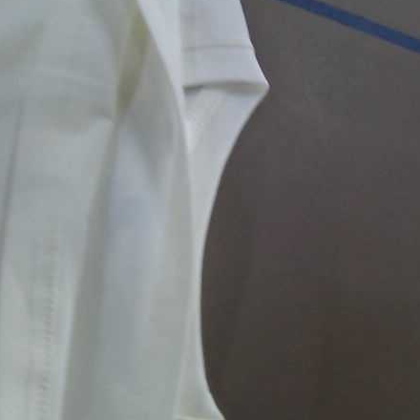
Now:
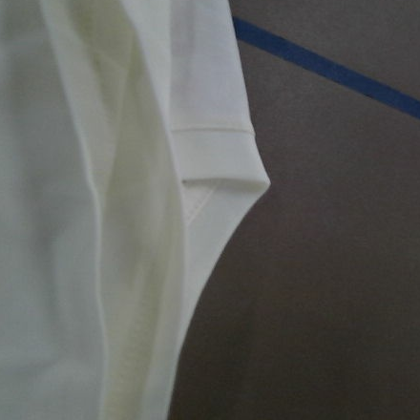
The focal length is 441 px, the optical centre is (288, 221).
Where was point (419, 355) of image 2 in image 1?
[399, 221]
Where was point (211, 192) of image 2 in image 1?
[222, 91]
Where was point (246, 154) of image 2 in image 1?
[247, 64]
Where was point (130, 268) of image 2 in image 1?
[166, 143]
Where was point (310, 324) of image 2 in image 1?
[307, 193]
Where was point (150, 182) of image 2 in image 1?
[176, 84]
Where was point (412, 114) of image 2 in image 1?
[383, 37]
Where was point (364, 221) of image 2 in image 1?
[346, 119]
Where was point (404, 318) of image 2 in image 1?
[384, 193]
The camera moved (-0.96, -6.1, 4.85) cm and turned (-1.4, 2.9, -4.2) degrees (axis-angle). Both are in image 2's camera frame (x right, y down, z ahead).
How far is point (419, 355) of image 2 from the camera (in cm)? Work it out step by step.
Match in image 1: (399, 221)
Lens distortion: small
With the camera's turn undone = (399, 221) rotated by (1.4, -2.9, 4.2) degrees = (376, 218)
Disparity in y = 218 − 355 = -137 px
Pixels from centre = 218 − 221 = -3 px
Depth = (focal length × move down − pixels from centre × move ahead) ÷ disparity = (441 × (-6.1) − (-3) × 4.85) ÷ (-137) = (-2690.1 − (-14.55)) ÷ (-137) = -2675.55 ÷ (-137) = 19.5 cm
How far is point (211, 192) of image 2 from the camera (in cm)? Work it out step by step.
Match in image 1: (222, 91)
Lens distortion: small
With the camera's turn undone = (222, 91) rotated by (1.4, -2.9, 4.2) degrees = (209, 73)
Disparity in y = 73 − 192 = -119 px
Pixels from centre = 73 − 221 = -148 px
Depth = (focal length × move down − pixels from centre × move ahead) ÷ disparity = (441 × (-6.1) − (-148) × 4.85) ÷ (-119) = (-2690.1 − (-717.8)) ÷ (-119) = -1972.3 ÷ (-119) = 16.6 cm
